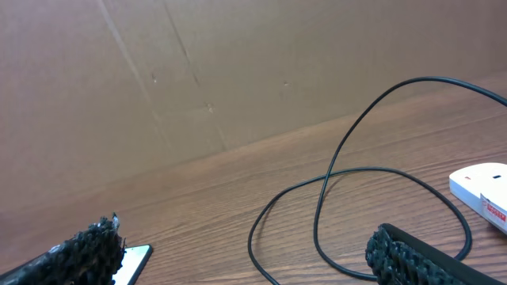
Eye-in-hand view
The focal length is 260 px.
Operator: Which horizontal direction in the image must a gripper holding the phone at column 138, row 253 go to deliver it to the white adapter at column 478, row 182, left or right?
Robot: right
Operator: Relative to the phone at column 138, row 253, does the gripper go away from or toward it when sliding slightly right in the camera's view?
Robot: away from
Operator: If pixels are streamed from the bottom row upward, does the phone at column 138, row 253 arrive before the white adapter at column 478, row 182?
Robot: yes
